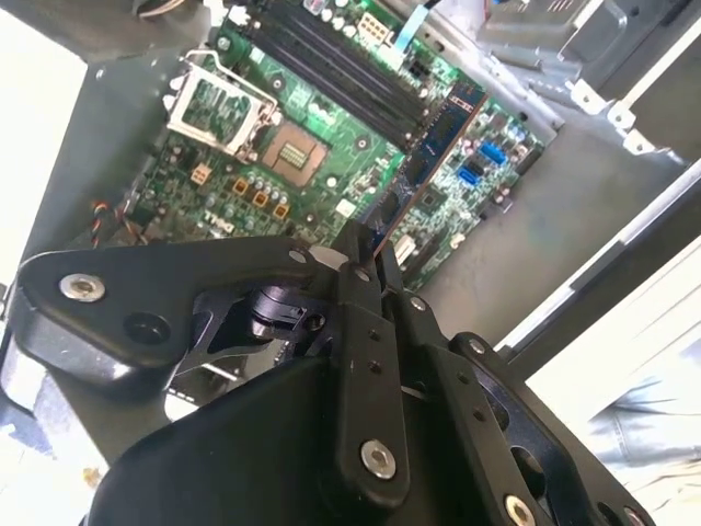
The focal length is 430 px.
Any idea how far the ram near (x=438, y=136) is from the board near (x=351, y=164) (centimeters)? About 21.0 centimeters
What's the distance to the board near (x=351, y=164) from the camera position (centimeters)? About 34.1 centimeters
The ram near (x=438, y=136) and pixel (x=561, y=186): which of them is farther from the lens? Pixel (x=561, y=186)
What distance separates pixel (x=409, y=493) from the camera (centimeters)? About 6.6 centimeters
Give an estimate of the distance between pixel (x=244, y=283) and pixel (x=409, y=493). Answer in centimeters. About 5.4 centimeters
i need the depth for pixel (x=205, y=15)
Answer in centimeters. About 29.7 centimeters
